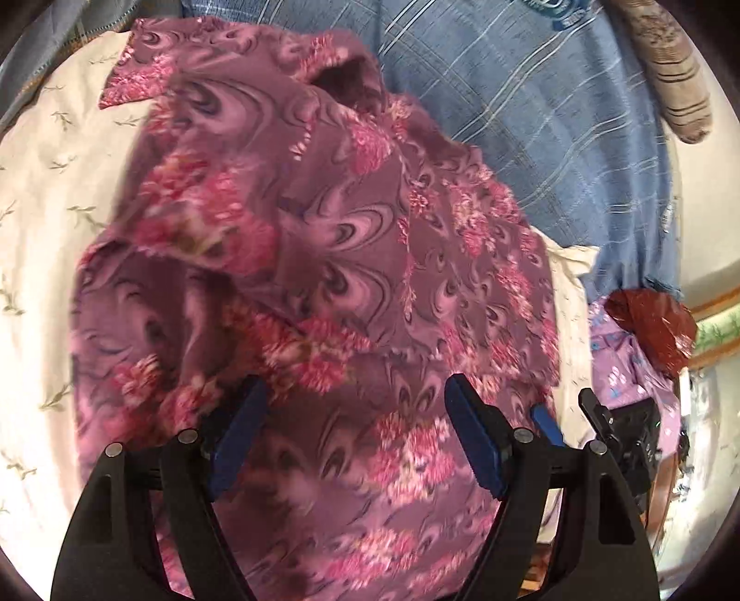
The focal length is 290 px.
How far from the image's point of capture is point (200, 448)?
6.5cm

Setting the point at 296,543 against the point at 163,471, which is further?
the point at 296,543

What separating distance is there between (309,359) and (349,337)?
0.081ft

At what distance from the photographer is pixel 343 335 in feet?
0.457

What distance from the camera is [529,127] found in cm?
28.3

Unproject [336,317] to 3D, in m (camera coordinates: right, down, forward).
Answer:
(-0.010, 0.007, 0.135)

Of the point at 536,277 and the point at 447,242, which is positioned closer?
the point at 447,242

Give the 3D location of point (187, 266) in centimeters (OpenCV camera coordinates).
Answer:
(-6.8, -1.5, 10.0)

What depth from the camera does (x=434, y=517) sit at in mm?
151

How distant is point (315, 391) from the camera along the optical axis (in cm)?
12.3

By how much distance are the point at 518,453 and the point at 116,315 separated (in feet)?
0.468

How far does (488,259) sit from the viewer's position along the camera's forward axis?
0.835 ft

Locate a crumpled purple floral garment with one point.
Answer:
(296,259)

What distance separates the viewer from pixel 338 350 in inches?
5.34

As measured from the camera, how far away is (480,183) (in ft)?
0.873

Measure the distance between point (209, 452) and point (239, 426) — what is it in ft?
0.055

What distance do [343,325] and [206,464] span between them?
0.091 m

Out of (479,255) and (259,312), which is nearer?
(259,312)
